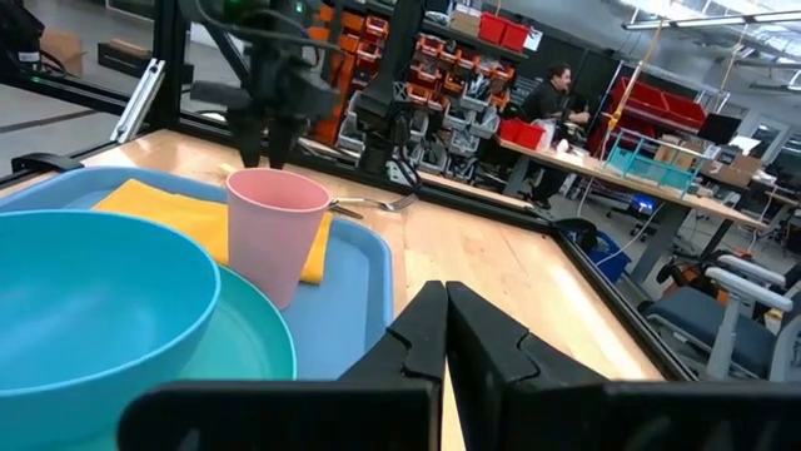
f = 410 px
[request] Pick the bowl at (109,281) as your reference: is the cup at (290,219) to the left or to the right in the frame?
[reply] right
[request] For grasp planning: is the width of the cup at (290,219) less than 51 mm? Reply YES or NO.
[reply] NO
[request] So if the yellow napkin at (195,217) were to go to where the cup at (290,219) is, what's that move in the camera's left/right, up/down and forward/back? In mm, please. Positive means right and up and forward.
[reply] (142, -5, -139)
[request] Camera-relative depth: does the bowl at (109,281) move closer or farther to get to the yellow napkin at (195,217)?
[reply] farther
